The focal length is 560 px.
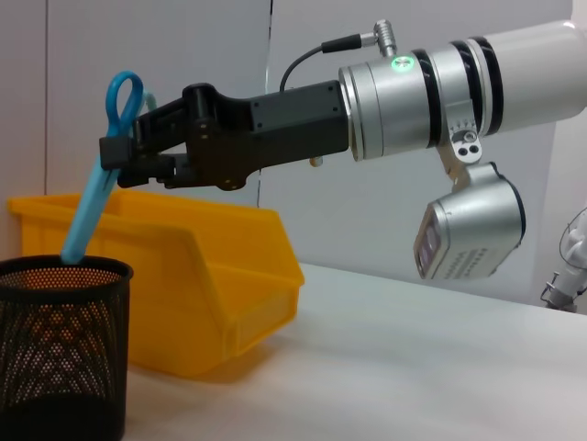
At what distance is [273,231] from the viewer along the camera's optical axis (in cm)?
51.4

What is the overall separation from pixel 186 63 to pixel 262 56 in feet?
0.597

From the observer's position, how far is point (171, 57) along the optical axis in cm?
64.2

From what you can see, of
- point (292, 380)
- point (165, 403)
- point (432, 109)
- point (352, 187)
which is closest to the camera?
point (432, 109)

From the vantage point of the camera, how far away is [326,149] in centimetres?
33.2

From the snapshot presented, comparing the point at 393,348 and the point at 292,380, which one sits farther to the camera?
the point at 393,348

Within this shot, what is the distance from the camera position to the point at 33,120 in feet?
1.583

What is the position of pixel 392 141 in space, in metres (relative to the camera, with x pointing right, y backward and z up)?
(0.060, -0.322, 0.047)

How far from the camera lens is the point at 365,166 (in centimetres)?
80.1

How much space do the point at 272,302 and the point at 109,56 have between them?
29.7 centimetres

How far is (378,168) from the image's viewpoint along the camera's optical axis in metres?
0.796

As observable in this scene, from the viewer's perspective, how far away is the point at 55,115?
19.79 inches

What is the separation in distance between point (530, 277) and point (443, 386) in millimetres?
358

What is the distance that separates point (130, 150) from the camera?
33.6 centimetres

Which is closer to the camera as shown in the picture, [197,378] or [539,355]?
[197,378]

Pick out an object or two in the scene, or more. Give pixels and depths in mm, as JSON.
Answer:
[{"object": "holder", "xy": [60, 354], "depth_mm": 304}, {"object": "scissors", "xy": [90, 207], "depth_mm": 351}]

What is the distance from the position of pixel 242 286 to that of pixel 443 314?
258mm

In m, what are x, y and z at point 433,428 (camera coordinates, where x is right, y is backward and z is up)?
(0.101, -0.392, -0.143)
